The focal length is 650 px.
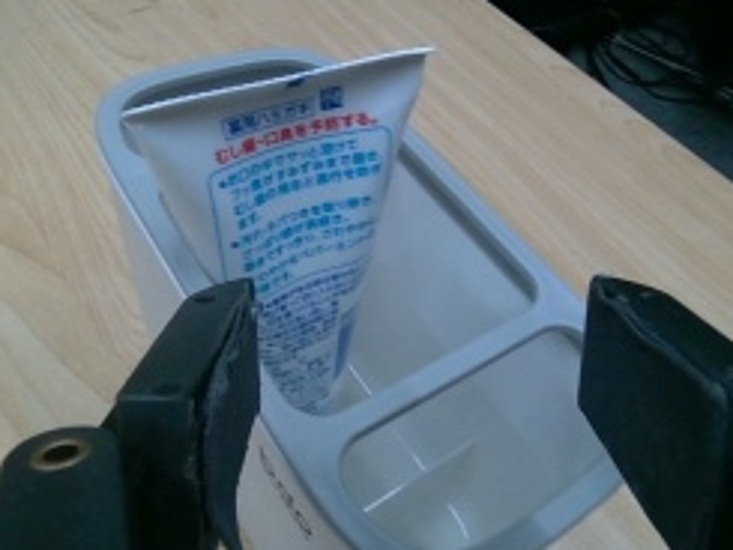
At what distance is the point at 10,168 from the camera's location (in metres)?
0.301

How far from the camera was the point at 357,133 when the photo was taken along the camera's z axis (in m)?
0.134

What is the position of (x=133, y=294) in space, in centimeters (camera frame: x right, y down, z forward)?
(-9.7, 0.8, 26.9)

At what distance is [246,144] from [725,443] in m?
0.093

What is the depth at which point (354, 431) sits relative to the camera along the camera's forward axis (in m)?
0.123

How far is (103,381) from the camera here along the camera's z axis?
244 millimetres

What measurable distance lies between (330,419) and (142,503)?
0.059 meters

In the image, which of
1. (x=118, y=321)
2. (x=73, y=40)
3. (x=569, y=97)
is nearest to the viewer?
(x=118, y=321)

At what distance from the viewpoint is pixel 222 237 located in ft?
0.432

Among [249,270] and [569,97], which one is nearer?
[249,270]

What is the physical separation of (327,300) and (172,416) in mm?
87

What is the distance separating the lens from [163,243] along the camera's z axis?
13.7cm

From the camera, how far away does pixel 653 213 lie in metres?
0.354

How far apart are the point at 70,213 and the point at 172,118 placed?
7.84 inches

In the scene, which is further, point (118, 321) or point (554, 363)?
point (118, 321)

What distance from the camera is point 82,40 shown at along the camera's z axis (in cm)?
36.9

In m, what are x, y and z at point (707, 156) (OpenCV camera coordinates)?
(0.818, -0.284, 1.555)

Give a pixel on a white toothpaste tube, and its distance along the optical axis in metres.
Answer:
(312, 201), 0.137 metres
